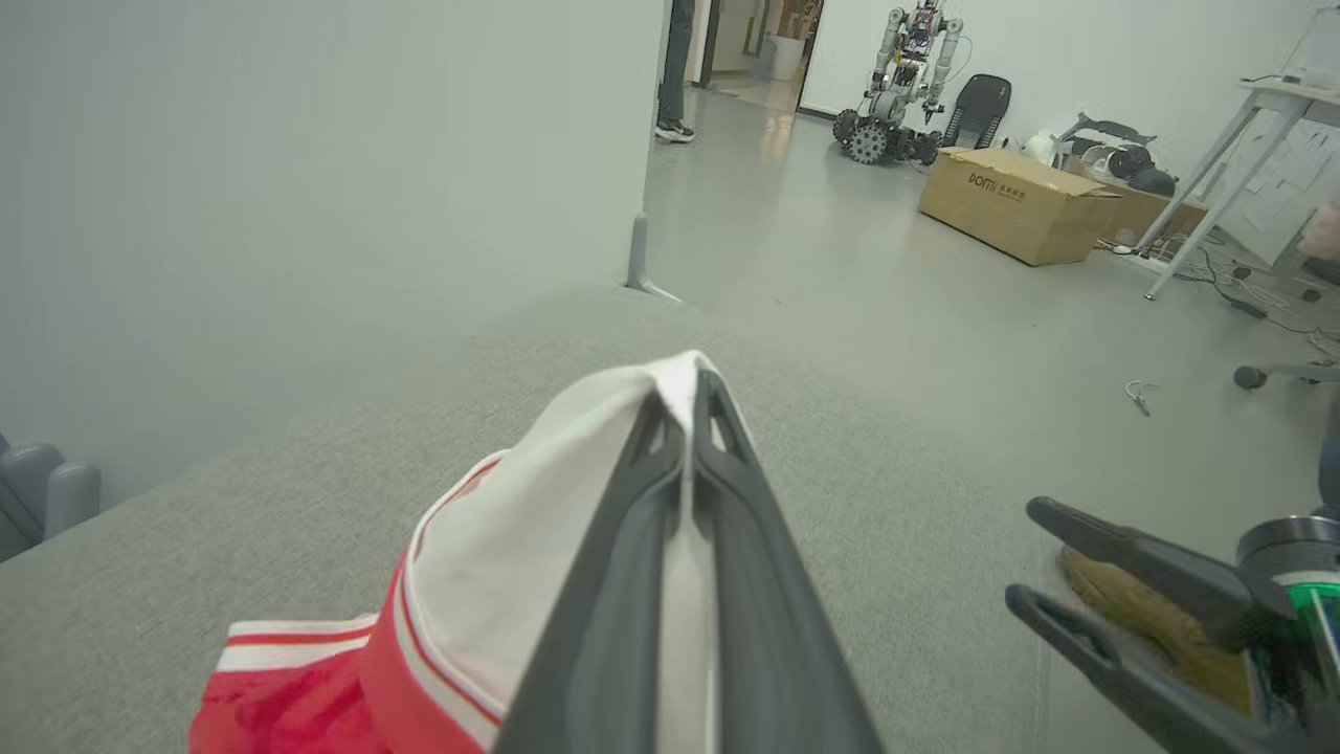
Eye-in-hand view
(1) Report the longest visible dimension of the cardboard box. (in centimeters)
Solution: 74 cm.
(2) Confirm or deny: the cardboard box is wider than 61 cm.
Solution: No.
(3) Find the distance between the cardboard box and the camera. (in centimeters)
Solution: 200 cm.
